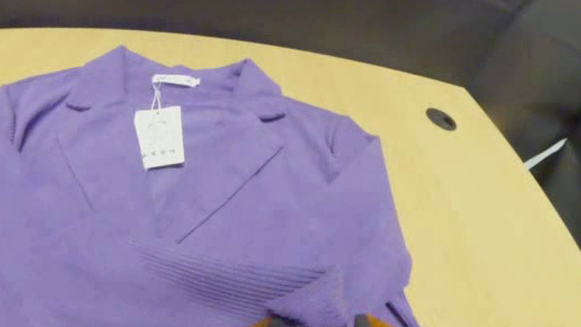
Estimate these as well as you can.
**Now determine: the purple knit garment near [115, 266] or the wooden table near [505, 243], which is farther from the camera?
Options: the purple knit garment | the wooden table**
the wooden table

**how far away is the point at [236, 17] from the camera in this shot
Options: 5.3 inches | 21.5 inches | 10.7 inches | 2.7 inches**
21.5 inches

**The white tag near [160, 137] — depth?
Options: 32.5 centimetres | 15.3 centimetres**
32.5 centimetres

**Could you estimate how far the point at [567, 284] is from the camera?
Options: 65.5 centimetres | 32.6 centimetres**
32.6 centimetres

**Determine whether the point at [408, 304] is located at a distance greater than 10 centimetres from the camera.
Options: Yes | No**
Yes

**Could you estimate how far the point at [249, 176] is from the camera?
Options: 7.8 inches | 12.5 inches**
12.5 inches

